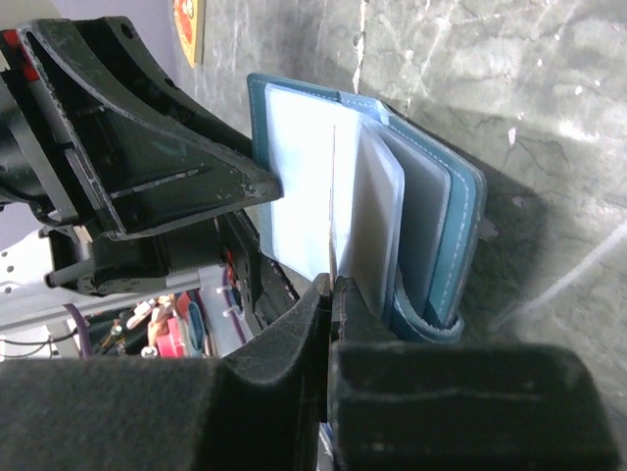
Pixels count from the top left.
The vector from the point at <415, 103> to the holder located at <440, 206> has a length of 4.3 centimeters.
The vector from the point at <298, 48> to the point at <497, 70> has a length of 13.9 centimeters.
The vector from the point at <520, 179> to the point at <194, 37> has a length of 39.9 centimeters.
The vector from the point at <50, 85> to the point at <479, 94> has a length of 17.7 centimeters.
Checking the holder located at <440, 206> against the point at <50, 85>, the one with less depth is the holder located at <440, 206>.
